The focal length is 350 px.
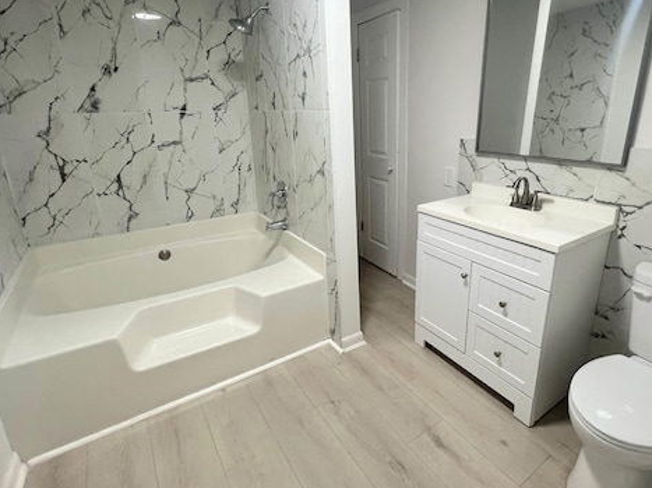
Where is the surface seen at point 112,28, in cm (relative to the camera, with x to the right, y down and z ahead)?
(-130, -134, 219)

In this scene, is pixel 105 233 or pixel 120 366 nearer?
pixel 120 366

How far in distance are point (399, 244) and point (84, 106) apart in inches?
90.8

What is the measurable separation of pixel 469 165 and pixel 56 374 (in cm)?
221

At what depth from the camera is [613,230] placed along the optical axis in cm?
140

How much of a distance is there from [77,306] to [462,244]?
2307mm

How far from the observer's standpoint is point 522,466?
136 centimetres

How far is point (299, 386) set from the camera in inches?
73.1

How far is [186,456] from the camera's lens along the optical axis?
1.56 m

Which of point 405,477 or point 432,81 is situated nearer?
point 405,477

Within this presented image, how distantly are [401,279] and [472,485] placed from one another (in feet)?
5.38

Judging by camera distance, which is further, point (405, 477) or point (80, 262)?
point (80, 262)

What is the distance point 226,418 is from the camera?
171 cm

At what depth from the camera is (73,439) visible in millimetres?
1669

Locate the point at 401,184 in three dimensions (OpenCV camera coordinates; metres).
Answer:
(0.59, -0.46, 2.60)

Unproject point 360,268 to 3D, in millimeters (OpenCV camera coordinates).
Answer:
(331, 202, 3134)

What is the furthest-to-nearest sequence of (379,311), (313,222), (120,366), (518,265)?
(379,311) → (313,222) → (120,366) → (518,265)

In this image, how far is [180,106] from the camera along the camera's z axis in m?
2.47

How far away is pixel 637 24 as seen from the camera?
118cm

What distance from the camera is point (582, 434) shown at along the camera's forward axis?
1093 millimetres

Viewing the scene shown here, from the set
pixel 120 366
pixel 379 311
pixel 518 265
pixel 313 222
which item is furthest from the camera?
pixel 379 311

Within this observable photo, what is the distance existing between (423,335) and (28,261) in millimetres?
2312

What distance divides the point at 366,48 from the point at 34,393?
9.13ft
